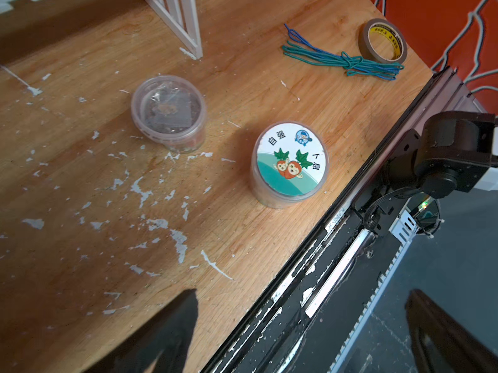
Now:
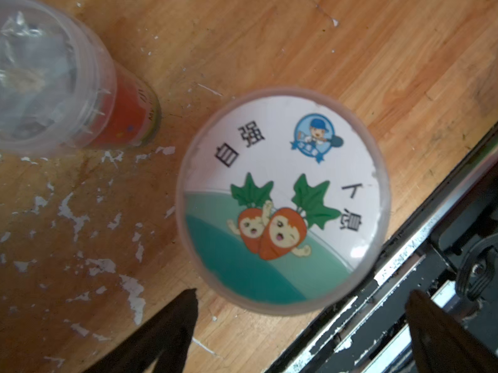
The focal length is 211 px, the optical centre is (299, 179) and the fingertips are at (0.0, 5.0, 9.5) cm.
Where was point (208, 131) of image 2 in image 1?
[265, 132]
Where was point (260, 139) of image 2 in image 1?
[284, 136]
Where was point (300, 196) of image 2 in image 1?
[298, 157]
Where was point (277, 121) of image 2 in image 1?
[290, 131]
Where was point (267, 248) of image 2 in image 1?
[287, 174]
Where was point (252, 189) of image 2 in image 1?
[281, 153]
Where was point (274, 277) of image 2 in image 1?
[290, 185]
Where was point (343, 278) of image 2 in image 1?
[314, 186]
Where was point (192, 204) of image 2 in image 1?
[260, 157]
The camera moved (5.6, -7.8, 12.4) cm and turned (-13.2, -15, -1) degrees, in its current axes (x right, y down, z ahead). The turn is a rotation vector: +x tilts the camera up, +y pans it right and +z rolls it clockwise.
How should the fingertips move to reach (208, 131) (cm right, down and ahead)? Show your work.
Same point in image 1: (265, 132)
Lens distortion: small
Without the rotation = (265, 132) rotated by (13.2, 15, 1) degrees = (322, 77)
Shift in x = 322 - 208 = 114 px
Pixels from centre = 322 - 299 = 23 px
Depth = (focal length * move right - pixels from centre * move ahead) / shift = (211 * 5.6 - 23 * 12.4) / 114 = (1181.6 - 285.2) / 114 = 896.4 / 114 = 7.9 cm
Right of the camera = (x - centre x) * depth / focal length = (208 - 299) * 7.9 / 211 = -3.4 cm
Down from the camera = (y - centre y) * depth / focal length = (131 - 179) * 7.9 / 211 = -1.8 cm
From the fingertips = (right, down, depth) - fingertips = (-3.4, -1.8, 7.9) - (0.0, 5.0, 9.5) = (-3.4, -6.8, -1.6) cm
Would closing now pinch that exact spot? no
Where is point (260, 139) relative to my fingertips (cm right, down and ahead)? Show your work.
Same point in image 1: (284, 136)
Lens distortion: small
Without the rotation = (284, 136) rotated by (13.2, 15, 1) degrees = (342, 81)
Shift in x = 342 - 260 = 82 px
Pixels from centre = 342 - 299 = 43 px
Depth = (focal length * move right - pixels from centre * move ahead) / shift = (211 * 5.6 - 43 * 12.4) / 82 = (1181.6 - 533.2) / 82 = 648.4 / 82 = 7.9 cm
Right of the camera = (x - centre x) * depth / focal length = (260 - 299) * 7.9 / 211 = -1.5 cm
Down from the camera = (y - centre y) * depth / focal length = (139 - 179) * 7.9 / 211 = -1.5 cm
From the fingertips = (right, down, depth) - fingertips = (-1.5, -1.5, 7.9) - (0.0, 5.0, 9.5) = (-1.5, -6.5, -1.6) cm
Would closing now pinch that exact spot? no
